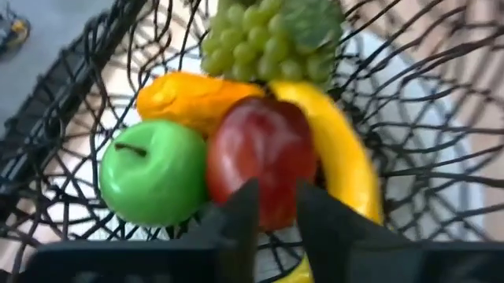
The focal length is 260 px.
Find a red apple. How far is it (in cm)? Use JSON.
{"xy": [264, 157], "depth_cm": 15.2}
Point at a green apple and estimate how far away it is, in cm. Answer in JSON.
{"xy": [153, 177], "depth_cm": 16.7}
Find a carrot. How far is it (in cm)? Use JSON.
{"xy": [193, 99], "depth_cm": 20.4}
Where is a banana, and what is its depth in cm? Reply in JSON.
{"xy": [339, 153], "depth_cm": 17.1}
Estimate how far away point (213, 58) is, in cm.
21.7
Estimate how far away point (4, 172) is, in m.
0.282
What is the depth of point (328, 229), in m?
0.066
